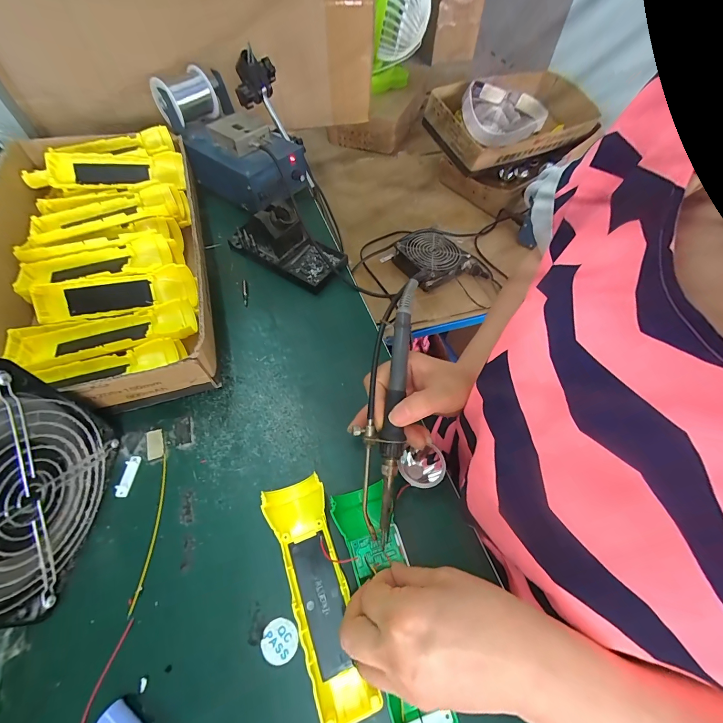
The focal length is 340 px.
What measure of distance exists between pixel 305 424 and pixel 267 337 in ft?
0.413

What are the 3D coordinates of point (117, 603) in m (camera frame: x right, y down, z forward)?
(-0.193, 0.192, 0.269)

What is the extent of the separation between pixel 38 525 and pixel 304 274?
1.182 feet

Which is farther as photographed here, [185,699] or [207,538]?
[207,538]

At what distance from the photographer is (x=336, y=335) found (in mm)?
423

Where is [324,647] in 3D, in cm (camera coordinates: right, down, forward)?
(-2.8, 21.4, 25.4)

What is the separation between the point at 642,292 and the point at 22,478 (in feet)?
1.333

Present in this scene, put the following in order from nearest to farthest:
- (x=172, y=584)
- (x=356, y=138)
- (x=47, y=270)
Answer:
(x=172, y=584) → (x=47, y=270) → (x=356, y=138)

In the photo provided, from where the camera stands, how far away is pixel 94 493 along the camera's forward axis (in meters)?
0.299

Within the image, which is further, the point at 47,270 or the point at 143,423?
the point at 47,270

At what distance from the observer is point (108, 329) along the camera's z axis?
0.374 meters

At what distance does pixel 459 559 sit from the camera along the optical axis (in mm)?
329

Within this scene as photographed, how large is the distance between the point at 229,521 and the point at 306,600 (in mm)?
95

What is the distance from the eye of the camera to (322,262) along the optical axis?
484 millimetres

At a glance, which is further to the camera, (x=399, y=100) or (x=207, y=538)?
(x=399, y=100)

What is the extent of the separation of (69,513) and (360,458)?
244 mm

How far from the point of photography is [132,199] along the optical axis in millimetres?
455

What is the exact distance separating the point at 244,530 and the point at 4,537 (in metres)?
0.157

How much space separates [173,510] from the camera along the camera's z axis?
0.308m

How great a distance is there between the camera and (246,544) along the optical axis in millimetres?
297

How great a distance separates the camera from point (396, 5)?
1016 mm

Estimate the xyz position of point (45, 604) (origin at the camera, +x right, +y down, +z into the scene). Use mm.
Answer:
(-238, 182, 256)

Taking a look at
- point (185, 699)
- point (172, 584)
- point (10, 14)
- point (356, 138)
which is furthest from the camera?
point (356, 138)
